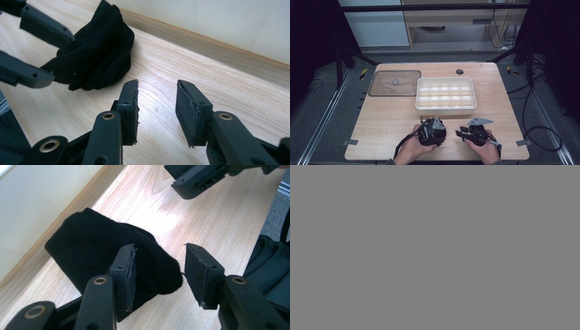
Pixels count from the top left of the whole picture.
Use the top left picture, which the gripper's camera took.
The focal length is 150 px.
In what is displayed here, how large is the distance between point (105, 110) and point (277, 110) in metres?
0.151

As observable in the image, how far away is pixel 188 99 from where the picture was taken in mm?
80

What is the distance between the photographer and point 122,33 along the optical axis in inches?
6.18

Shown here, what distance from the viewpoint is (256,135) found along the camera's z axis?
112 millimetres

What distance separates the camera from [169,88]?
14.9 cm

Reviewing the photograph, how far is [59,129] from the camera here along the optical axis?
155mm

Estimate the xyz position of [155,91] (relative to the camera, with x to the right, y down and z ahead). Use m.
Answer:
(0.011, 0.008, 0.151)

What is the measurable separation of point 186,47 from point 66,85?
15.3 cm

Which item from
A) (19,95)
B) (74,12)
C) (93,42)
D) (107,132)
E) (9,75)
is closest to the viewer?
(107,132)

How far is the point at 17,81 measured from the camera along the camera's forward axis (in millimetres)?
99

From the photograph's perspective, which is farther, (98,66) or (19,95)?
(19,95)

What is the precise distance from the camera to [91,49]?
13.8 cm

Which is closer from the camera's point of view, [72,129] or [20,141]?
[72,129]

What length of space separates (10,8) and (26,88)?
0.121 metres

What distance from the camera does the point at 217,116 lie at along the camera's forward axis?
6.8 cm

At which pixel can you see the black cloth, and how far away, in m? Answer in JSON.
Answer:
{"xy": [99, 52], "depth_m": 0.142}

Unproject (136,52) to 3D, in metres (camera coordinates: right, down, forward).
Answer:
(-0.010, -0.037, 0.184)

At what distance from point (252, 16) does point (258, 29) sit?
0.013m
